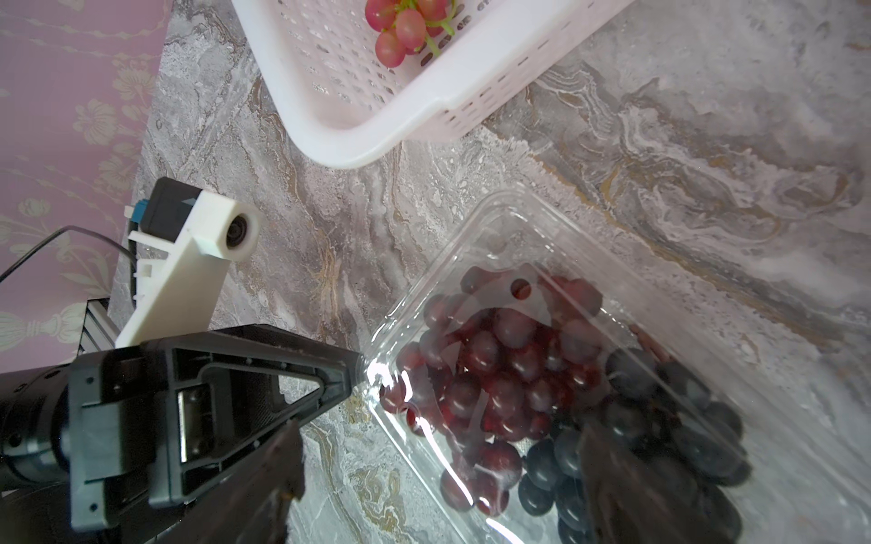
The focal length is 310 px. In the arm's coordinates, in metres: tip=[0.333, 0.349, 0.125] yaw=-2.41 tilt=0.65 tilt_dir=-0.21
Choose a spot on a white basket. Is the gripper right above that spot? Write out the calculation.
White basket: pixel (313, 80)
Going straight down, the gripper lands at: (483, 387)
Offset right in the picture ≈ -0.067 m
Offset up in the picture ≈ 0.131 m
Picture right, in the arm's axes = (cos(yaw), sin(yaw)) = (cos(-2.41), sin(-2.41)) = (-0.744, -0.668)
Picture up, in the arm's axes = (-sin(yaw), cos(yaw)) = (0.668, -0.744)
Move = offset right × picture right + offset up × picture up = -0.067 × (-0.744, -0.668) + 0.131 × (0.668, -0.744) = (0.137, -0.053) m
Goal = tip + move = (0.333, 0.349) + (0.137, -0.053) = (0.470, 0.296) m
Distance to move = √(0.137² + (-0.053)²) = 0.147 m
Lined up (within 0.02 m)? 0.147 ≥ 0.02, so no
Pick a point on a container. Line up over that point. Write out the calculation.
Container: pixel (794, 480)
Going straight down, the gripper lands at: (483, 387)
Offset right in the picture ≈ 0.132 m
Offset up in the picture ≈ -0.039 m
Picture right, in the arm's axes = (cos(yaw), sin(yaw)) = (cos(-2.41), sin(-2.41)) = (-0.744, -0.668)
Picture up, in the arm's axes = (-sin(yaw), cos(yaw)) = (0.668, -0.744)
Move = offset right × picture right + offset up × picture up = 0.132 × (-0.744, -0.668) + (-0.039) × (0.668, -0.744) = (-0.124, -0.059) m
Goal = tip + move = (0.333, 0.349) + (-0.124, -0.059) = (0.209, 0.290) m
Distance to move = √((-0.124)² + (-0.059)²) = 0.137 m
Lined up already (within 0.02 m)? 0.137 ≥ 0.02, so no
